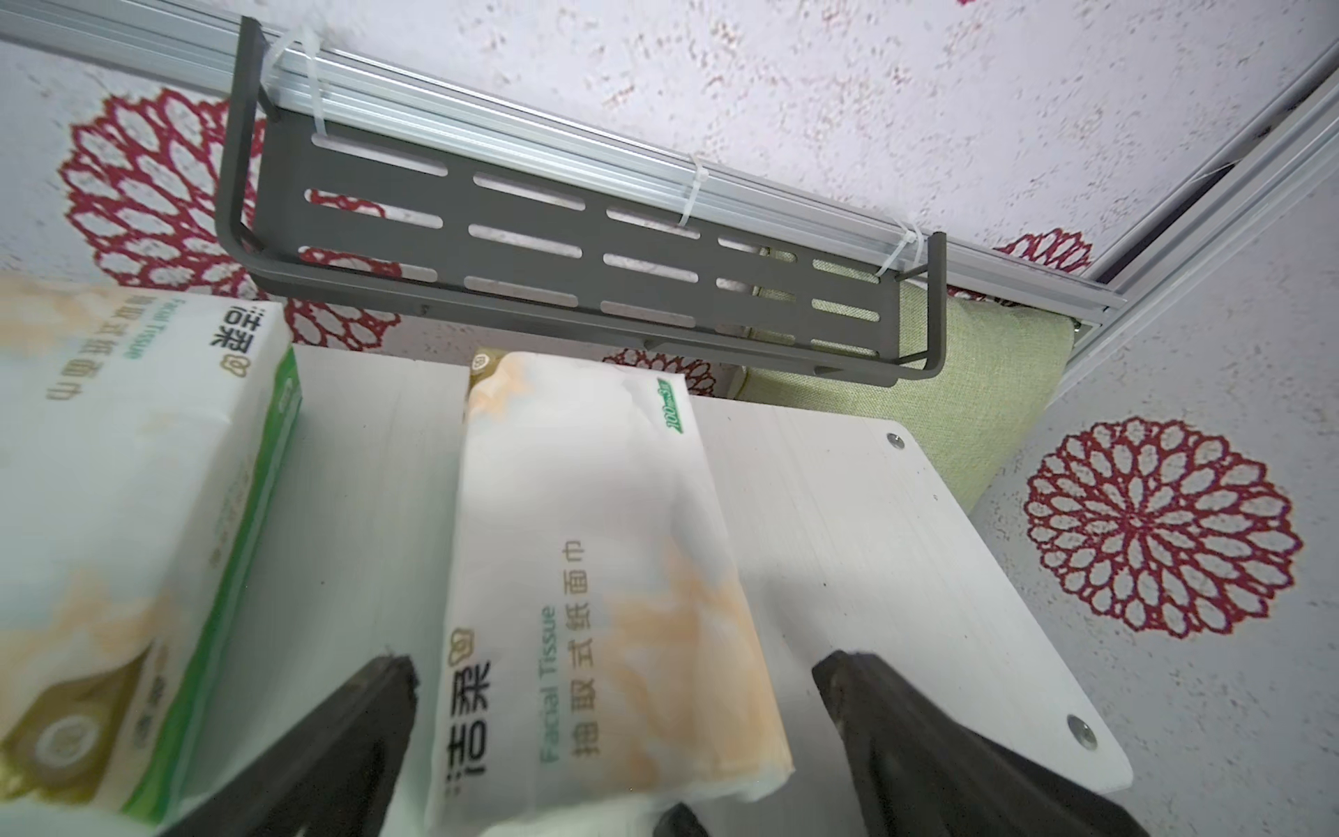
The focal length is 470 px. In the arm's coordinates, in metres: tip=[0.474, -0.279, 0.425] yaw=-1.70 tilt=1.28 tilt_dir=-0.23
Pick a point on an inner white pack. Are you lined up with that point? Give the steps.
Inner white pack: at (595, 566)
Going straight down, the gripper lands at: (617, 700)
Error right in the picture ≈ -0.007 m
Error up in the picture ≈ 0.029 m
Picture right, in the arm's axes = (cos(yaw), sin(yaw)) = (cos(-1.70), sin(-1.70)) = (-0.129, -0.992)
Picture up, in the arm's axes = (-sin(yaw), cos(yaw)) = (0.992, -0.129)
Move = error right × picture right + error up × picture up = -0.007 × (-0.129, -0.992) + 0.029 × (0.992, -0.129) = (0.030, 0.003) m
New position = tip + move = (0.474, -0.279) + (0.030, 0.003) = (0.504, -0.276) m
Distance to move = √(0.030² + 0.003²) = 0.030 m
Lined up (within 0.02 m)? 0.030 ≥ 0.02, so no
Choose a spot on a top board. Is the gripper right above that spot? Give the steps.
Top board: at (906, 544)
Going straight down, the gripper lands at: (617, 700)
Error right in the picture ≈ 0.167 m
Error up in the picture ≈ 0.094 m
Picture right, in the arm's axes = (cos(yaw), sin(yaw)) = (cos(-1.70), sin(-1.70)) = (-0.129, -0.992)
Picture up, in the arm's axes = (-sin(yaw), cos(yaw)) = (0.992, -0.129)
Move = error right × picture right + error up × picture up = 0.167 × (-0.129, -0.992) + 0.094 × (0.992, -0.129) = (0.072, -0.178) m
New position = tip + move = (0.474, -0.279) + (0.072, -0.178) = (0.546, -0.457) m
Distance to move = √(0.072² + (-0.178)²) = 0.192 m
Lined up (within 0.02 m)? 0.192 ≥ 0.02, so no
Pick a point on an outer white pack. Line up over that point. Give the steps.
Outer white pack: at (130, 507)
Going straight down, the gripper lands at: (617, 700)
Error right in the picture ≈ -0.113 m
Error up in the picture ≈ 0.030 m
Picture right, in the arm's axes = (cos(yaw), sin(yaw)) = (cos(-1.70), sin(-1.70)) = (-0.129, -0.992)
Picture up, in the arm's axes = (-sin(yaw), cos(yaw)) = (0.992, -0.129)
Move = error right × picture right + error up × picture up = -0.113 × (-0.129, -0.992) + 0.030 × (0.992, -0.129) = (0.044, 0.108) m
New position = tip + move = (0.474, -0.279) + (0.044, 0.108) = (0.518, -0.171) m
Distance to move = √(0.044² + 0.108²) = 0.117 m
Lined up before the move (within 0.02 m)? 0.117 ≥ 0.02, so no
